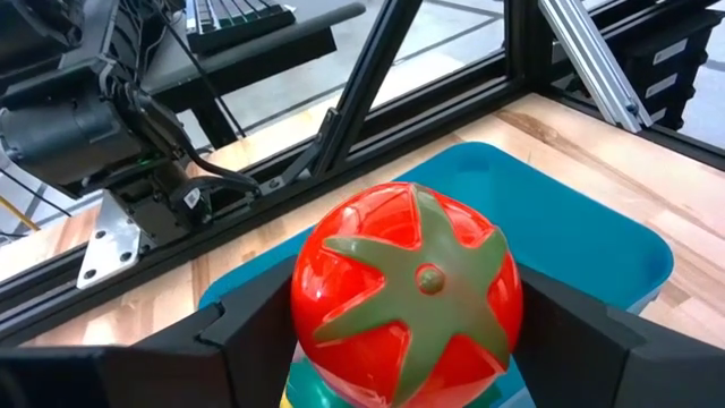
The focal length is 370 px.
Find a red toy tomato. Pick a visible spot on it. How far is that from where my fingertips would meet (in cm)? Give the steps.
Where the fingertips would meet: pixel (399, 271), depth ≈ 11.0 cm
Red toy tomato: pixel (406, 283), depth ≈ 7.4 cm
Forward = object depth - fingertip depth = 7.4 - 11.0 = -3.6 cm
Right of the fingertips ≈ -0.2 cm
Down from the fingertips ≈ -0.4 cm
Straight-line distance = sqrt(forward^2 + right^2 + down^2) = sqrt((-3.6)^2 + (-0.2)^2 + (-0.4)^2) = 3.6 cm
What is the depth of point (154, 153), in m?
0.278
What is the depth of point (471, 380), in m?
0.075
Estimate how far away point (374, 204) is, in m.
0.086
